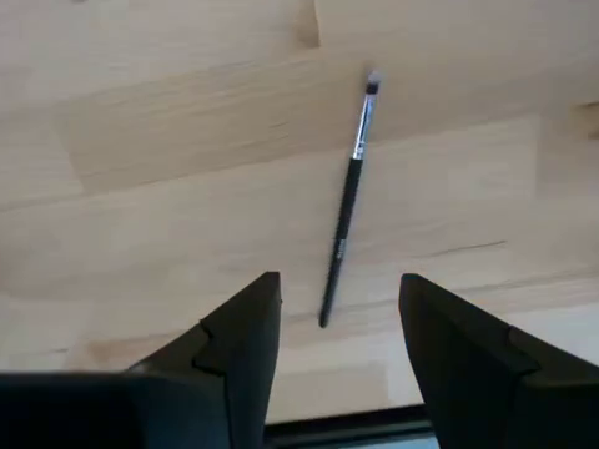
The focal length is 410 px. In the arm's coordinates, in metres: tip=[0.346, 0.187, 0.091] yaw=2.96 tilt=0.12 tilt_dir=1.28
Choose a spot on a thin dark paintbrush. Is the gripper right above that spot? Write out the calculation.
Thin dark paintbrush: pixel (346, 201)
Spot straight below the gripper: (331, 162)
Offset right in the image ≈ 0.008 m
Offset up in the image ≈ -0.021 m
Image right, in the arm's axes = (cos(yaw), sin(yaw)) = (cos(2.96), sin(2.96)) = (-0.984, 0.181)
Image up, in the arm's axes = (-sin(yaw), cos(yaw)) = (-0.181, -0.984)
Move = offset right × image right + offset up × image up = 0.008 × (-0.984, 0.181) + (-0.021) × (-0.181, -0.984) = (-0.004, 0.022) m
Target = tip + move = (0.346, 0.187) + (-0.004, 0.022) = (0.342, 0.209) m
Distance to move = √((-0.004)² + 0.022²) = 0.022 m
Lined up (within 0.02 m)? 0.022 ≥ 0.02, so no
